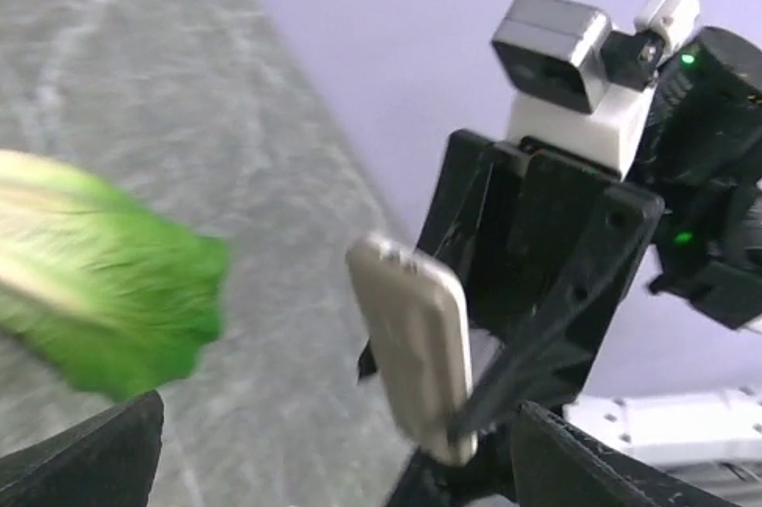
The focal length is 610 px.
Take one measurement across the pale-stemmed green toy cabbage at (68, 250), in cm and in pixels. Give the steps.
Physical size: about 10.2 cm
Opposite edges: (23, 340), (104, 181)
Size in the image = sqrt((104 - 23)^2 + (340 - 181)^2) = 178 px
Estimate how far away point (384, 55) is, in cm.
73.9
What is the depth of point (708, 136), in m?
0.281
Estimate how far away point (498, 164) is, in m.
0.293
